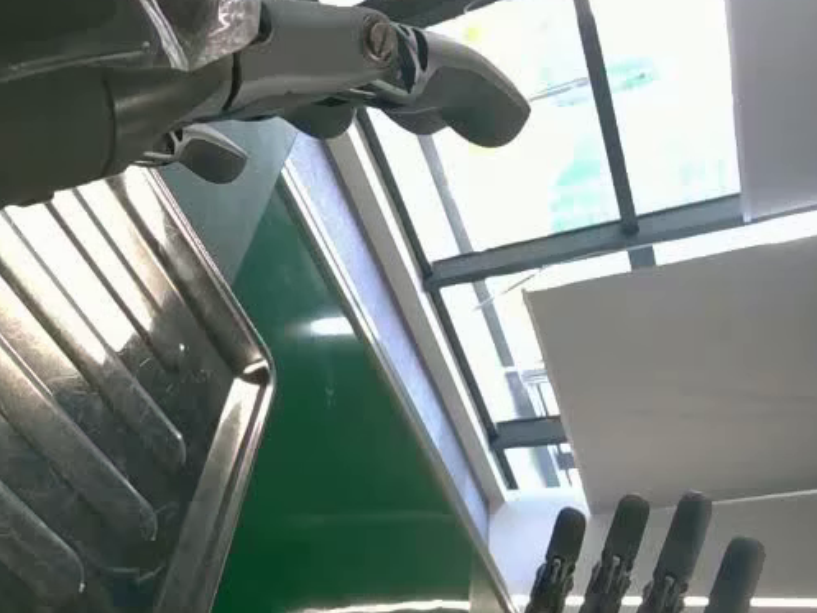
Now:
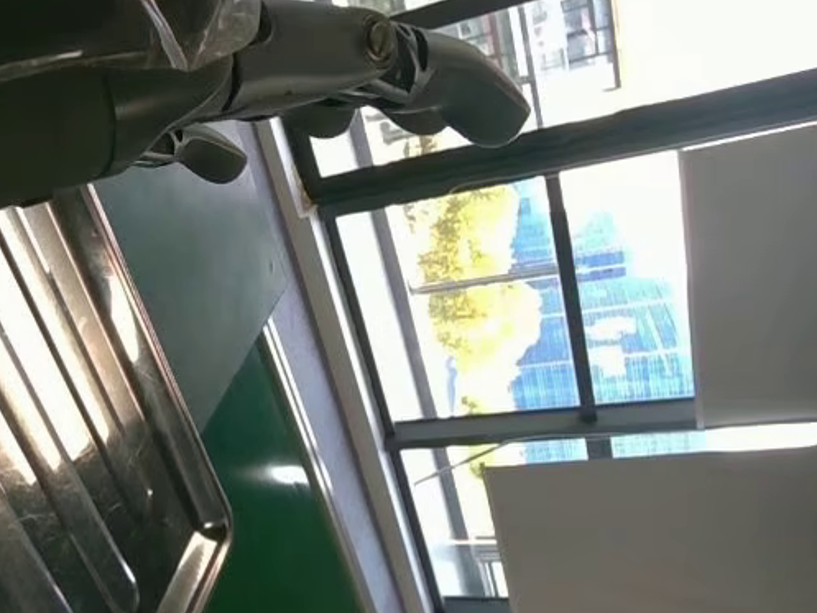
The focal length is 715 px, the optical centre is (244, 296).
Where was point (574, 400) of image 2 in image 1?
[614, 214]
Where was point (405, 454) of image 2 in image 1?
[445, 291]
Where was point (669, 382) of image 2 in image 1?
[713, 182]
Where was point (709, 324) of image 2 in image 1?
[754, 113]
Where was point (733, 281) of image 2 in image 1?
[781, 62]
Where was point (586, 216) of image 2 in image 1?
[614, 15]
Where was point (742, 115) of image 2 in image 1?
out of view
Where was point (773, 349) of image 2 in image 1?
out of view
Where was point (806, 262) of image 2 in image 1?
out of view
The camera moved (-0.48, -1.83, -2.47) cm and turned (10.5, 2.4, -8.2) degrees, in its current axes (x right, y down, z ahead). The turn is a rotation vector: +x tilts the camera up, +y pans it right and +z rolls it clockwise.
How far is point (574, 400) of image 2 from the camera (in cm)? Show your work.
In image 1: (614, 214)
Lens distortion: small
Corrected for the turn = (614, 214) rotated by (-10.5, -2.4, 8.2) degrees = (576, 396)
Parallax in y = 396 - 400 = -4 px, too small to triangulate
Depth ≈ 230.0 cm
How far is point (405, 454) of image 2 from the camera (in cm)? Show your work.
In image 1: (445, 291)
Lens distortion: small
Corrected for the turn = (445, 291) rotated by (-10.5, -2.4, 8.2) degrees = (406, 449)
Parallax in y = 449 - 454 = -5 px, too small to triangulate
Depth ≈ 248.9 cm
